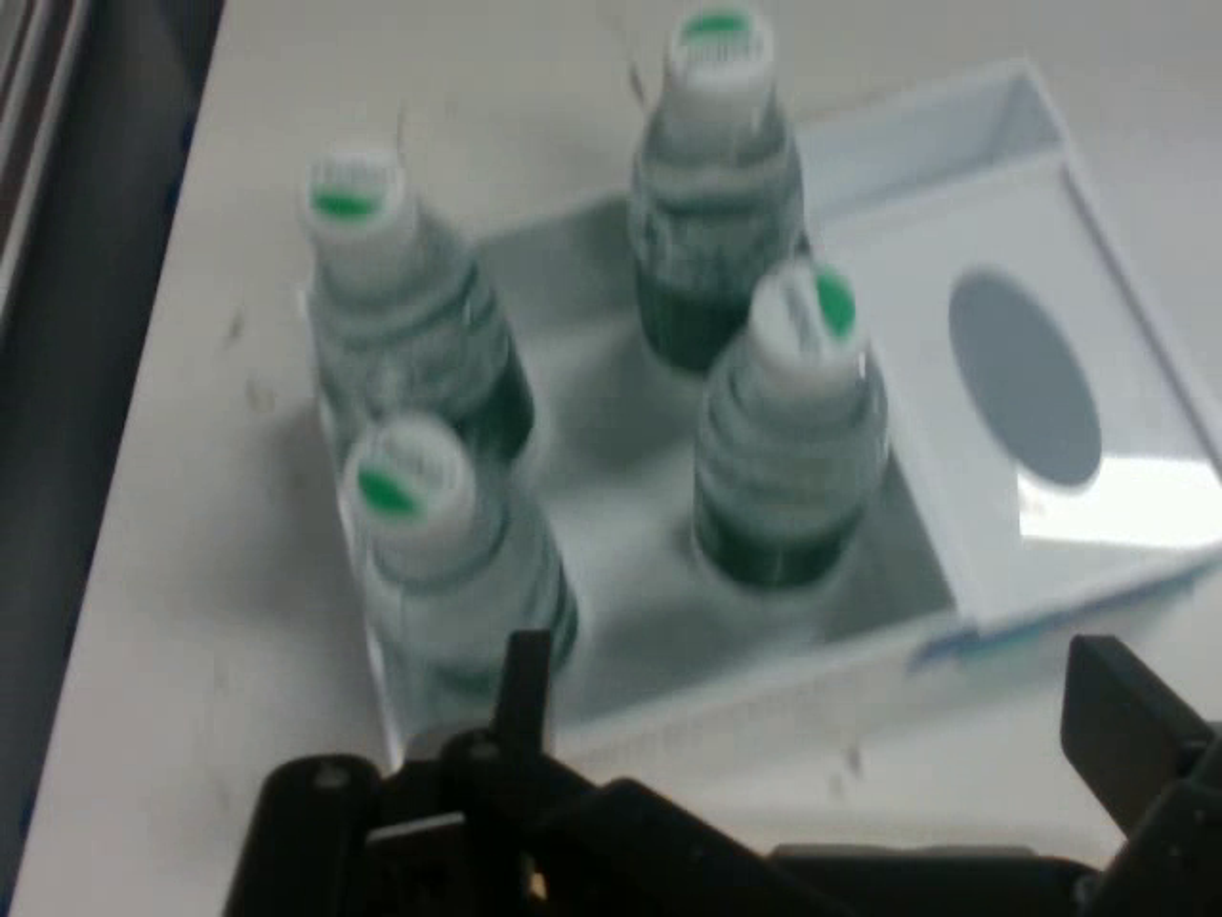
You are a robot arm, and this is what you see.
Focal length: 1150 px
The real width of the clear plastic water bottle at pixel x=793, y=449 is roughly 56 mm.
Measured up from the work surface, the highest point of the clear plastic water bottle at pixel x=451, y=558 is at 191 mm.
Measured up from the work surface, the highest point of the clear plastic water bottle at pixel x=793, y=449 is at 191 mm.
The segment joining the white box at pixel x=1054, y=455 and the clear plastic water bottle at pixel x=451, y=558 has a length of 216 mm.
